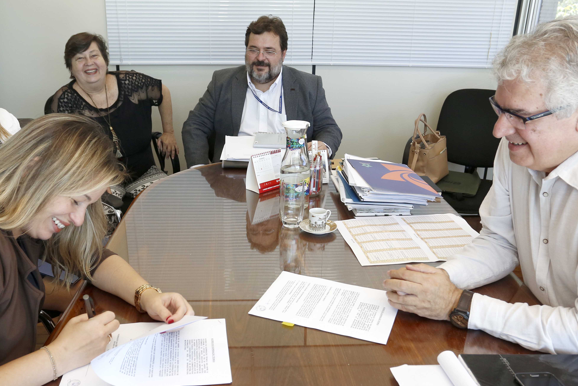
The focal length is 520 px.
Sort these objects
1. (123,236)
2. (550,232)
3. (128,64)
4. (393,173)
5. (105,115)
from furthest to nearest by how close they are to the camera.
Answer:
(128,64) → (105,115) → (393,173) → (123,236) → (550,232)

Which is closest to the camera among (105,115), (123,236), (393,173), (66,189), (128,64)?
(66,189)

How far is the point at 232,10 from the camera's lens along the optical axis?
11.7 feet

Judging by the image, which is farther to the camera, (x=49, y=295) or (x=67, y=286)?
(x=49, y=295)

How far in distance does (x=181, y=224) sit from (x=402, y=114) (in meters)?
2.59

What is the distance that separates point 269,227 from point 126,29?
96.8 inches

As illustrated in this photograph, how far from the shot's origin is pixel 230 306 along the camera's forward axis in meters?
1.20

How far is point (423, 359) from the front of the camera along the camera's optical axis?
40.5 inches

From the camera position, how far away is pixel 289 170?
1.73m

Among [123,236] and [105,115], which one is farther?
[105,115]

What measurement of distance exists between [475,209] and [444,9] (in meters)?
1.57

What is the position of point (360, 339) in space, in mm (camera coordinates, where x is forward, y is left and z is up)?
(1084, -150, -307)

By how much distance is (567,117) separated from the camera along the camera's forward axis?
3.83 ft

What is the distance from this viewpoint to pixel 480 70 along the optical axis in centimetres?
387

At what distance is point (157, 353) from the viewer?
1.01 meters

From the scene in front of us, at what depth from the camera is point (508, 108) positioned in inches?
48.4

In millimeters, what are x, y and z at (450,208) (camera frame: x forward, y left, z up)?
(1915, -592, -58)

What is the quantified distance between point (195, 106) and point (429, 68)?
5.81ft

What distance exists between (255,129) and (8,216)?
2.16 m

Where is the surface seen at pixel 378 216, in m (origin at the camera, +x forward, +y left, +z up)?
(1.79, -0.31, -0.08)

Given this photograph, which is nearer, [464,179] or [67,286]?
[67,286]

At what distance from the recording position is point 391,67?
12.5 feet

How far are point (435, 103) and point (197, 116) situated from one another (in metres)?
1.84
